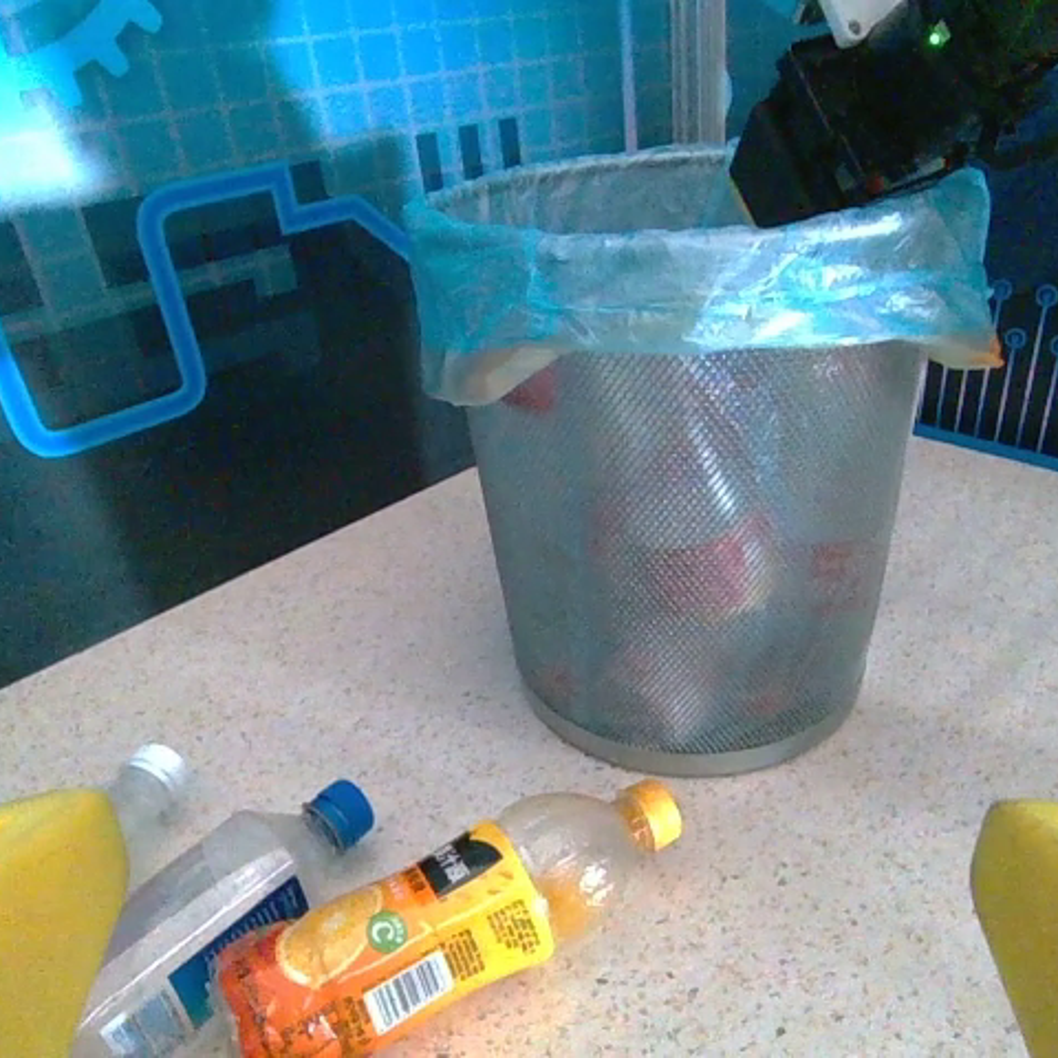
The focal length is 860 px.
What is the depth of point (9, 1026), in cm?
7.6
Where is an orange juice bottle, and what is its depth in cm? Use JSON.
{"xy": [338, 981], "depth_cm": 31.9}
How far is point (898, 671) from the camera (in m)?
0.52
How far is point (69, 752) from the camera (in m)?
0.53
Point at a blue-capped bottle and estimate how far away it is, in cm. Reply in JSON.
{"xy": [263, 869], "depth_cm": 37.6}
